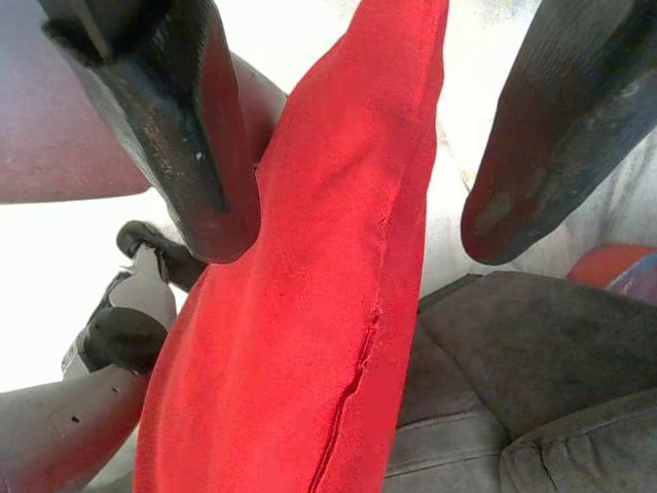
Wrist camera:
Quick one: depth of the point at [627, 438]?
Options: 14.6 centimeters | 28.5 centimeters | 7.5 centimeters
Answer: 28.5 centimeters
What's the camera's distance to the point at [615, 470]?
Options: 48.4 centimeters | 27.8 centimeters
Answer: 27.8 centimeters
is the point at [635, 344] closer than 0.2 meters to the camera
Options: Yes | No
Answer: No
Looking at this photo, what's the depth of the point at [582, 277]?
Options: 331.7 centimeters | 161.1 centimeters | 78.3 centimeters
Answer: 78.3 centimeters
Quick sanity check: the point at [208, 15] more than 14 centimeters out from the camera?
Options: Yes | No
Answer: No
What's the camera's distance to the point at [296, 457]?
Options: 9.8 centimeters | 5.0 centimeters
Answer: 9.8 centimeters
